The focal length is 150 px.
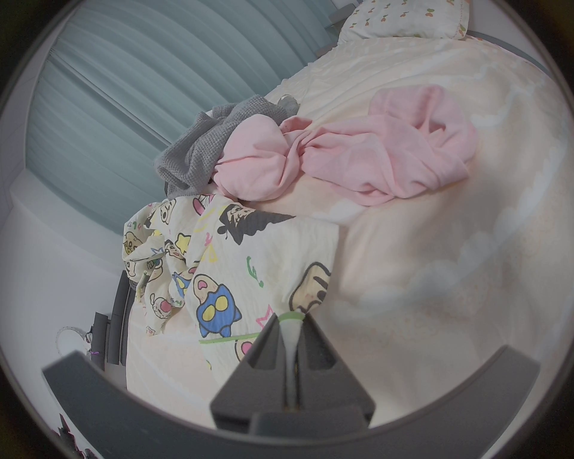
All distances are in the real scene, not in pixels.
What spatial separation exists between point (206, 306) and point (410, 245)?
14.8cm

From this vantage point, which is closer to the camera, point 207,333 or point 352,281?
point 352,281

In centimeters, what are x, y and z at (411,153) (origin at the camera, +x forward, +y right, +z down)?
(6.8, 7.2, -4.4)

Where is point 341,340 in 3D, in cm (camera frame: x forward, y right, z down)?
(6.6, 2.8, 5.7)

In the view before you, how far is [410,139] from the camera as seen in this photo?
7.0cm

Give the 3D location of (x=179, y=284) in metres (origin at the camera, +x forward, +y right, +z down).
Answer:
(0.129, -0.105, 0.053)

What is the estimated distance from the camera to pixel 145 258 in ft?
0.53

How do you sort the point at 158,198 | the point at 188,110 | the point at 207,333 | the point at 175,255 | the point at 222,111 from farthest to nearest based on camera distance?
the point at 158,198 → the point at 188,110 → the point at 222,111 → the point at 175,255 → the point at 207,333

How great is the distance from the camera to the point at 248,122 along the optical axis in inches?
5.31

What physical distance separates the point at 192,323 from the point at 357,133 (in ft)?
0.84

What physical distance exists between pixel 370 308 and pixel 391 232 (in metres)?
0.04

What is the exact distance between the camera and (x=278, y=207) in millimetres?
144

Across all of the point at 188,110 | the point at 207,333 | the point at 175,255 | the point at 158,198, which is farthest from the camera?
the point at 158,198

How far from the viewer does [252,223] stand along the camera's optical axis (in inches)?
3.82

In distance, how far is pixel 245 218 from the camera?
0.10 metres

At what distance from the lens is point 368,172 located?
0.278 feet

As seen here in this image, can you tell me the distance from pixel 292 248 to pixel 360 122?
11.6cm

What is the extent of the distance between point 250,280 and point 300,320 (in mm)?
43

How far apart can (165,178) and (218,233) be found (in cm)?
11.2

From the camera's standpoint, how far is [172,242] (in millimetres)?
158

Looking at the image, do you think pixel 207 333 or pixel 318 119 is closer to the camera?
pixel 207 333

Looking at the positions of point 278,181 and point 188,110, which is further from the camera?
point 188,110

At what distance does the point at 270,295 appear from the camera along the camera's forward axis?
0.08 m
